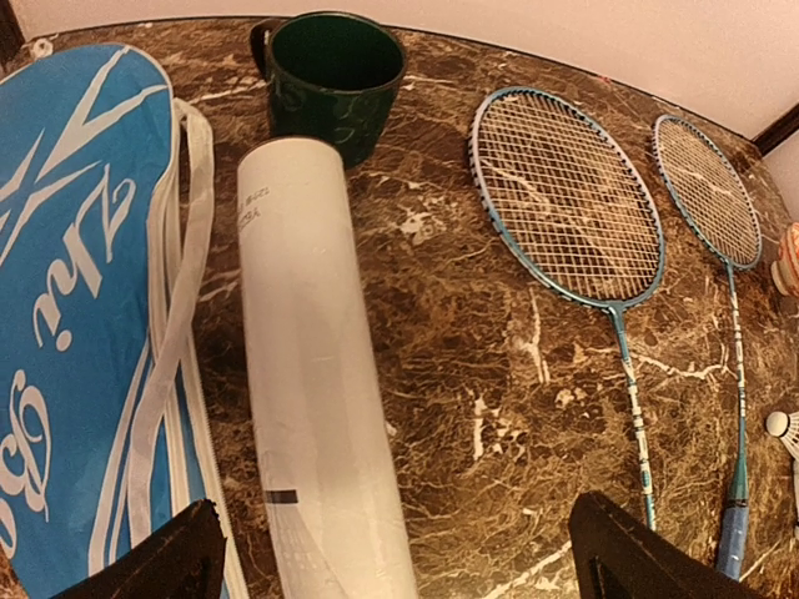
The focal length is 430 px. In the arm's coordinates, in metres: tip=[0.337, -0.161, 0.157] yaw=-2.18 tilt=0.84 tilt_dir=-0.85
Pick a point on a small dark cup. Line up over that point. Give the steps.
Small dark cup: pixel (331, 68)
Going straight down, the gripper lands at: (345, 501)
Gap right in the image ≈ -0.020 m
Gap up in the image ≈ 0.274 m
Image right, in the arm's axes = (cos(yaw), sin(yaw)) = (cos(-2.18), sin(-2.18)) = (-0.572, -0.820)
Image up, in the arm's axes = (-sin(yaw), cos(yaw)) = (0.820, -0.572)
Move = gap right × image right + gap up × image up = -0.020 × (-0.572, -0.820) + 0.274 × (0.820, -0.572) = (0.236, -0.140) m
New position = tip + move = (0.337, -0.161) + (0.236, -0.140) = (0.573, -0.301) m
Distance to move = √(0.236² + (-0.140)²) = 0.274 m
Already lined up (within 0.02 m)? 0.274 ≥ 0.02, so no
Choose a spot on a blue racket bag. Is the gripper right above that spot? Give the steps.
Blue racket bag: pixel (106, 452)
Going straight down, the gripper lands at: (345, 501)
Gap right in the image ≈ -0.121 m
Gap up in the image ≈ 0.012 m
Image right, in the arm's axes = (cos(yaw), sin(yaw)) = (cos(-2.18), sin(-2.18)) = (-0.572, -0.820)
Image up, in the arm's axes = (-sin(yaw), cos(yaw)) = (0.820, -0.572)
Move = gap right × image right + gap up × image up = -0.121 × (-0.572, -0.820) + 0.012 × (0.820, -0.572) = (0.079, 0.092) m
New position = tip + move = (0.337, -0.161) + (0.079, 0.092) = (0.416, -0.069) m
Distance to move = √(0.079² + 0.092²) = 0.121 m
Lined up (within 0.02 m)? 0.121 ≥ 0.02, so no
